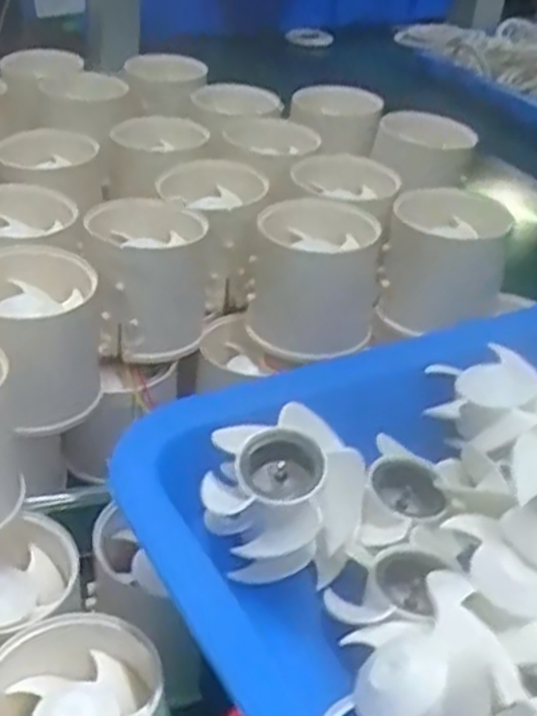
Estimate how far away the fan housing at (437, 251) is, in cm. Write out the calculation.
Edge pixels: (440, 187), (439, 329)
Actual span ≈ 6.3 cm
Span in the image = √((440 − 439)² + (329 − 187)²) = 142 px
Focal length ≈ 870 px
Distance from the camera = focal length × actual span ÷ span in the image = 870 × 6.3 ÷ 142 = 38.6 cm
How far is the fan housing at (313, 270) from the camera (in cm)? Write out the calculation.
Edge pixels: (313, 198), (313, 360)
Actual span ≈ 7.1 cm
Span in the image = 360 − 198 = 162 px
Distance from the camera = focal length × actual span ÷ span in the image = 870 × 7.1 ÷ 162 = 38.1 cm
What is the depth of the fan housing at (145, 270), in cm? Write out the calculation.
Edge pixels: (145, 198), (145, 363)
Actual span ≈ 7.0 cm
Span in the image = 363 − 198 = 165 px
Distance from the camera = focal length × actual span ÷ span in the image = 870 × 7.0 ÷ 165 = 36.9 cm
